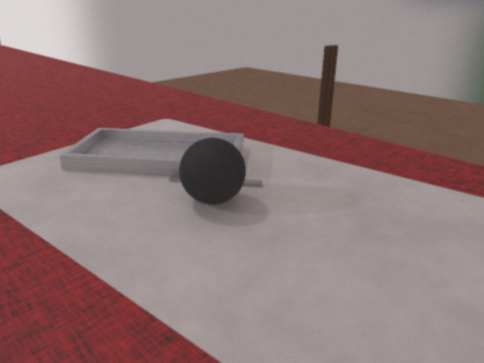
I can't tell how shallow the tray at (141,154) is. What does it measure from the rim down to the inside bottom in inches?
About 0.4 in.

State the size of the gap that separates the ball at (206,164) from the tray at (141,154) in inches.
About 0.8 in.

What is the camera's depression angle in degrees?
About 24°.

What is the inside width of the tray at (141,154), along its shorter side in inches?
About 3.3 in.

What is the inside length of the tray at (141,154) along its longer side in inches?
About 6.6 in.

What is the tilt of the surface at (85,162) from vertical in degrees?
About 0°.

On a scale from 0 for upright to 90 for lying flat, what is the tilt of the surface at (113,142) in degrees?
About 88°.

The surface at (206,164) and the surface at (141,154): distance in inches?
About 5.9 in.

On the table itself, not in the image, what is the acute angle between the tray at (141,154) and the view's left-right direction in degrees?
About 6°.

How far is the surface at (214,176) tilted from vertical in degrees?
About 13°.

